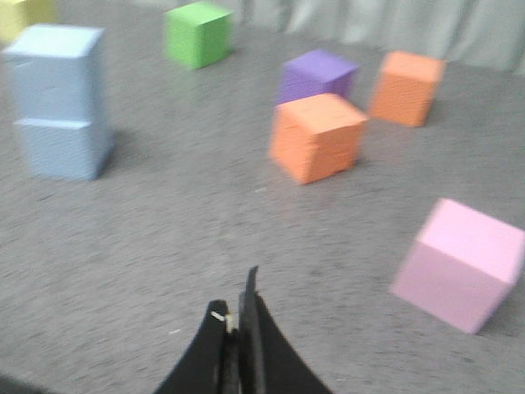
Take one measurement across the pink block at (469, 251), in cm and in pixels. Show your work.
Physical size: about 8.2 cm
Edge pixels: (438, 316), (488, 215)
Size in pixels = sqrt((488 - 438)^2 + (316 - 215)^2) = 113 px
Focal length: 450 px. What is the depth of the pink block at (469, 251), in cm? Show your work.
Depth = focal length * physical size / size in pixels = 450 * 8.2 / 113 = 32.7 cm
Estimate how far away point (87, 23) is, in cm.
72.3
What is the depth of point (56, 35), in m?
0.39
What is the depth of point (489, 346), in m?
0.32
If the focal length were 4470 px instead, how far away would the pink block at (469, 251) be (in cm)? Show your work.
Depth = focal length * physical size / size in pixels = 4470 * 8.2 / 113 = 324.4 cm
